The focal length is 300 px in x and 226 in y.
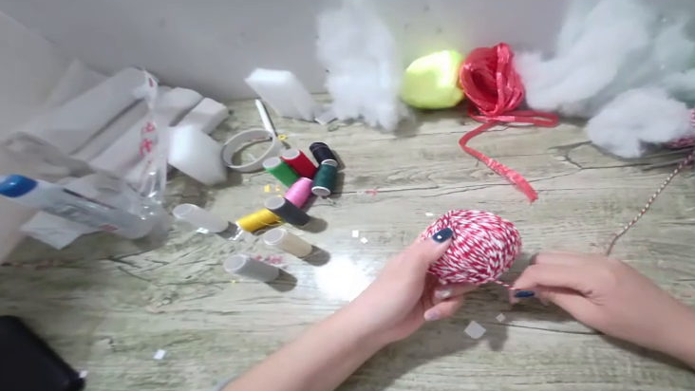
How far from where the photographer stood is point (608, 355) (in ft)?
0.54

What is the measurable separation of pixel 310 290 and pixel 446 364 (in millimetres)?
164

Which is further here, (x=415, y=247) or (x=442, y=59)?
(x=442, y=59)

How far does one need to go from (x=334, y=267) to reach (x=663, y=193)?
0.37m

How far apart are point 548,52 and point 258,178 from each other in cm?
42.8

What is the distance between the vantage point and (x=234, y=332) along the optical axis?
1.026 ft

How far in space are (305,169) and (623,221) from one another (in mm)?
369

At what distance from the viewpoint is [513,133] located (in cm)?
37.0

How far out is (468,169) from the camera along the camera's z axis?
353 millimetres

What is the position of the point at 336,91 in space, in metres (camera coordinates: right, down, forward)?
(-0.007, -0.185, 0.470)

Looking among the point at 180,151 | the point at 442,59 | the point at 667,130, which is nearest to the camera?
the point at 667,130

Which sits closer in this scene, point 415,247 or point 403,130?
point 415,247

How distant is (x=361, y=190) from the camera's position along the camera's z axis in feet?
1.27

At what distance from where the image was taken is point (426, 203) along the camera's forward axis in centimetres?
33.9

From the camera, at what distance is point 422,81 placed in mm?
422

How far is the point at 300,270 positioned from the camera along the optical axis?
336 mm

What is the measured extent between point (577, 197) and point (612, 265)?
0.510 ft

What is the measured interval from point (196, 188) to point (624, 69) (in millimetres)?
557

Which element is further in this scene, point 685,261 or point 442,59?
point 442,59

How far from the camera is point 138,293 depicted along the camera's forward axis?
0.39m

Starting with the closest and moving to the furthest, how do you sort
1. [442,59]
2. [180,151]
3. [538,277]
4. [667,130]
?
1. [538,277]
2. [667,130]
3. [442,59]
4. [180,151]

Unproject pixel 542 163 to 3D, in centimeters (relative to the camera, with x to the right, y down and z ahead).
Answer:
(22.8, -5.5, 32.1)

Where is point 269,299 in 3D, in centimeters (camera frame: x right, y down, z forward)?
(-7.8, 14.1, 32.4)
